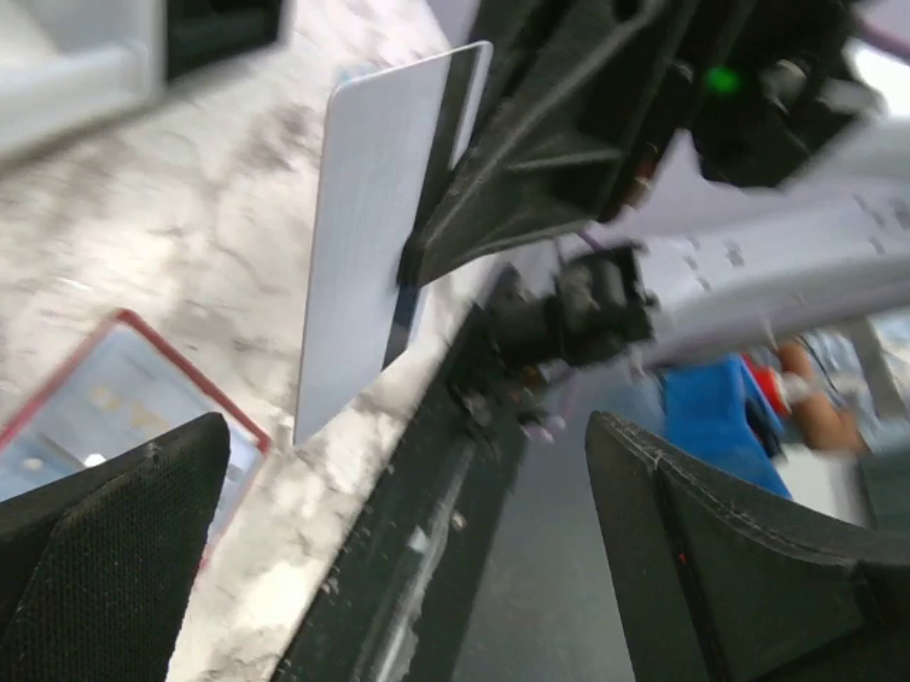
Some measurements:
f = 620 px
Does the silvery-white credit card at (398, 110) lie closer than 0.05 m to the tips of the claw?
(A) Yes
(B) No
B
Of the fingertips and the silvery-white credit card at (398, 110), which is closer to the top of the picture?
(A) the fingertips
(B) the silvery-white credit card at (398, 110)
B
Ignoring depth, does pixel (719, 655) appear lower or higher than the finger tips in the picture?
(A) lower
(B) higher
A
